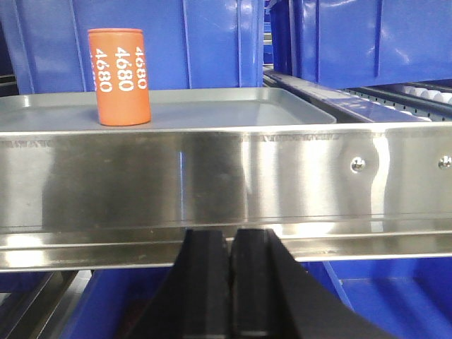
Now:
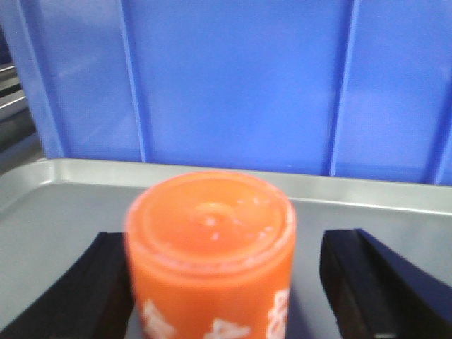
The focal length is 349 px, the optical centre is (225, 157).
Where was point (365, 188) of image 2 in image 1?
[206, 92]
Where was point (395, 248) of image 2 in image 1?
[214, 106]
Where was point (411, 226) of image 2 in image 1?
[226, 102]
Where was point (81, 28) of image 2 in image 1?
[48, 15]
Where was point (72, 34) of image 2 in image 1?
[42, 19]
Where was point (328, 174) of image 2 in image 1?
[189, 87]
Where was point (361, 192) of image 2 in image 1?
[205, 94]
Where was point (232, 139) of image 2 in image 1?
hidden
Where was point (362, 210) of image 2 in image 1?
[205, 101]
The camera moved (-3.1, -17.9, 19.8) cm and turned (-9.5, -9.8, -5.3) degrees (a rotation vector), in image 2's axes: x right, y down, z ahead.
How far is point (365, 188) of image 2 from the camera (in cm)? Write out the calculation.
In image 1: (206, 92)
Lens distortion: small
Corrected for the turn = (206, 92) rotated by (9.5, 9.8, 5.3) degrees = (276, 30)
Parallax in y = 30 − 188 = -158 px
Pixels from centre = 30 − 157 = -127 px
Depth = (focal length × move down − pixels from centre × move ahead) ÷ parallax = (349 × (-17.9) − (-127) × 19.8) ÷ (-158) = (-6247.1 − (-2514.6)) ÷ (-158) = -3732.5 ÷ (-158) = 23.6 cm
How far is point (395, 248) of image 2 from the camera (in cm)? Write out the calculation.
In image 1: (214, 106)
Lens distortion: small
Corrected for the turn = (214, 106) rotated by (9.5, 9.8, 5.3) degrees = (283, 46)
Parallax in y = 46 − 248 = -202 px
Pixels from centre = 46 − 157 = -111 px
Depth = (focal length × move down − pixels from centre × move ahead) ÷ parallax = (349 × (-17.9) − (-111) × 19.8) ÷ (-202) = (-6247.1 − (-2197.8)) ÷ (-202) = -4049.3 ÷ (-202) = 20.0 cm
